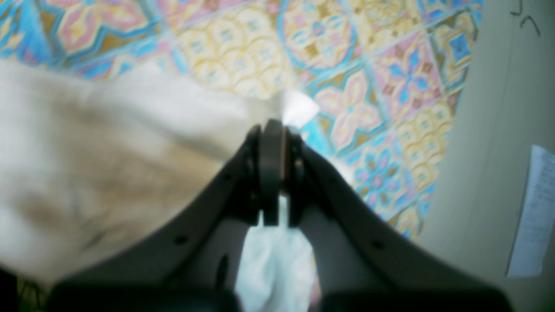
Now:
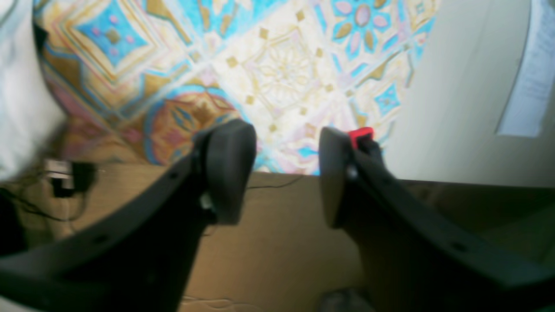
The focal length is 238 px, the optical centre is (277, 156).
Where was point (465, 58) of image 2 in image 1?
[465, 210]
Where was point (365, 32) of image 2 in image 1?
[378, 193]
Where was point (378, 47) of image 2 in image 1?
[389, 203]
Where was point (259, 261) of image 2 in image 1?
out of view
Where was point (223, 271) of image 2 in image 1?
out of view
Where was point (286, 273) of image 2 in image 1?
out of view
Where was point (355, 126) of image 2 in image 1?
hidden
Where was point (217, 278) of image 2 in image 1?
out of view
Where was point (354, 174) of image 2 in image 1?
on the gripper
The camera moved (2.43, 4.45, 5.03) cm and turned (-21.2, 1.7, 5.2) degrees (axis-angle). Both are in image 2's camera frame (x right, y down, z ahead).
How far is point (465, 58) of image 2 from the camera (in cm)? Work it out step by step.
Same point in image 1: (465, 210)
Lens distortion: small
Corrected for the turn = (465, 210) rotated by (21.2, -1.7, -5.2) degrees = (454, 104)
Shift in y = 104 − 58 = 46 px
Pixels from centre = 104 − 156 = -52 px
Depth = (focal length × move down − pixels from centre × move ahead) / shift = (238 × 4.45 − (-52) × 5.03) / 46 = (1059.1 − (-261.56)) / 46 = 1320.66 / 46 = 28.7 cm
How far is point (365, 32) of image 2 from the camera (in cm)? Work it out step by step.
Same point in image 1: (378, 193)
Lens distortion: small
Corrected for the turn = (378, 193) rotated by (21.2, -1.7, -5.2) degrees = (370, 95)
Shift in y = 95 − 32 = 63 px
Pixels from centre = 95 − 156 = -61 px
Depth = (focal length × move down − pixels from centre × move ahead) / shift = (238 × 4.45 − (-61) × 5.03) / 63 = (1059.1 − (-306.83)) / 63 = 1365.93 / 63 = 21.7 cm
